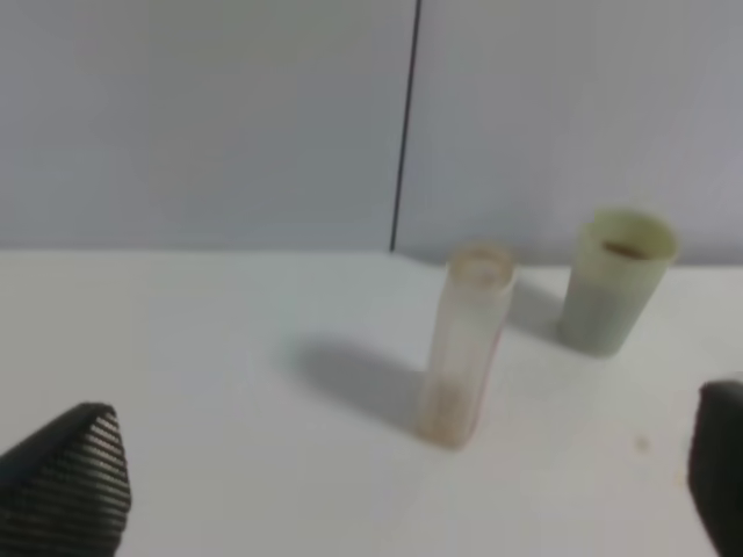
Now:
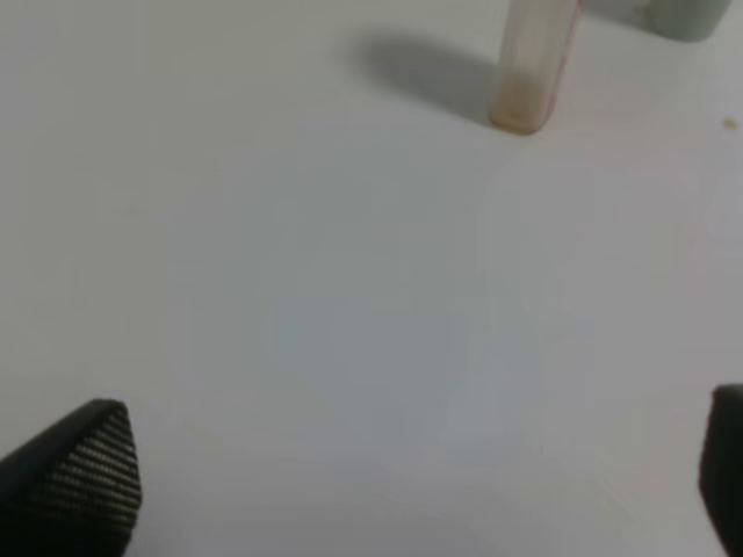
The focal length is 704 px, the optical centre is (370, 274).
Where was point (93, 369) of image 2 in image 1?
out of view
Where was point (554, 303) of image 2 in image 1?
out of view
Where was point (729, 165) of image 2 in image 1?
[647, 496]
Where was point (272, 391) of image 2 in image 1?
out of view
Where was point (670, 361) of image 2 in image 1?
out of view
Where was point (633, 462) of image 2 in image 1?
out of view
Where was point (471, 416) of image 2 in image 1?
out of view
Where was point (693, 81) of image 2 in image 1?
[607, 398]
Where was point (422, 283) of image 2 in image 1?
out of view
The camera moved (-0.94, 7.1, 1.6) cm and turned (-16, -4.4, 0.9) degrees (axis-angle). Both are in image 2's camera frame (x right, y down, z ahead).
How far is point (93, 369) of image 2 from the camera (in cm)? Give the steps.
In image 1: out of view, so can't triangulate
Estimated depth: about 30.7 cm
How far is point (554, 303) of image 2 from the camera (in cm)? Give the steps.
In image 1: out of view, so can't triangulate
Estimated depth: about 33.6 cm
